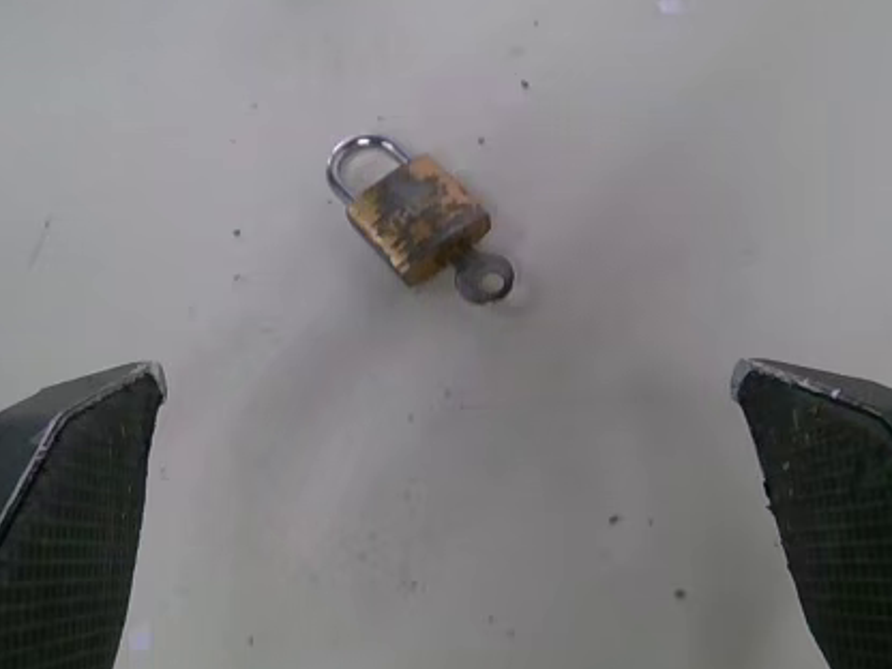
Tell me if the brass padlock seen at (414,213) is wider than 5 centimetres.
No
